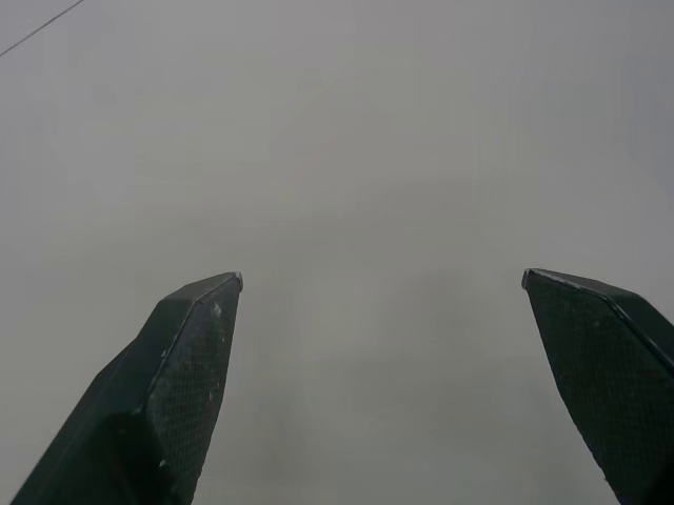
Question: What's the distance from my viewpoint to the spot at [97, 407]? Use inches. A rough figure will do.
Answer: about 2 inches

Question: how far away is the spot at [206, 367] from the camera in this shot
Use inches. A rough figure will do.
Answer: about 3 inches

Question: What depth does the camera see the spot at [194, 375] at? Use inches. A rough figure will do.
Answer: about 3 inches

